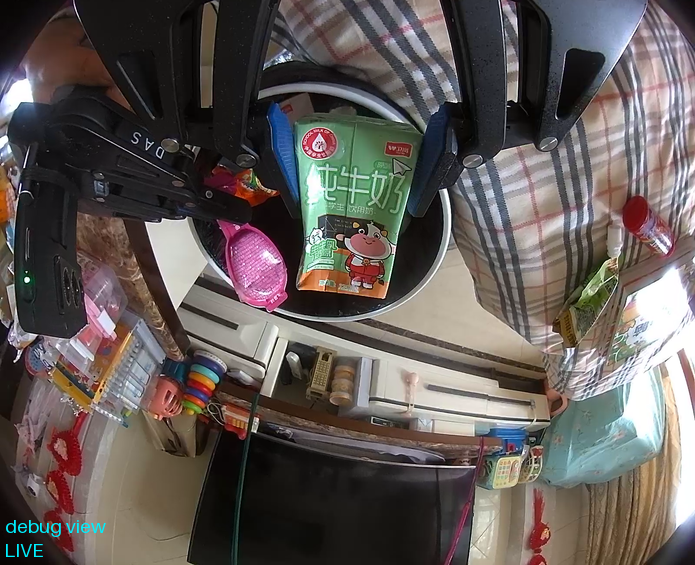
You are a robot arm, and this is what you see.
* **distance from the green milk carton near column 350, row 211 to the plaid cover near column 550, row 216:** 15.9cm
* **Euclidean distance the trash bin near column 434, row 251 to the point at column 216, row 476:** 108.4cm
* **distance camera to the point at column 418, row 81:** 11.9cm
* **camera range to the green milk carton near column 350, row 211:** 11.0cm
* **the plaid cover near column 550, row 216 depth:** 16.3cm
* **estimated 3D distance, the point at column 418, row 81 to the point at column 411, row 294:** 15.8cm
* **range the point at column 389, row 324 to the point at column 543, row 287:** 90.5cm
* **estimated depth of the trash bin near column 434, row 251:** 19.0cm
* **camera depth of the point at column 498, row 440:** 100.7cm
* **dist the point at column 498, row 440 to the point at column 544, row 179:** 132.7cm
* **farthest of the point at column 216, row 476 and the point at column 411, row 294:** the point at column 216, row 476
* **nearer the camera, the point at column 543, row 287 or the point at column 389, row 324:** the point at column 543, row 287
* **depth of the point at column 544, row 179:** 14.7cm
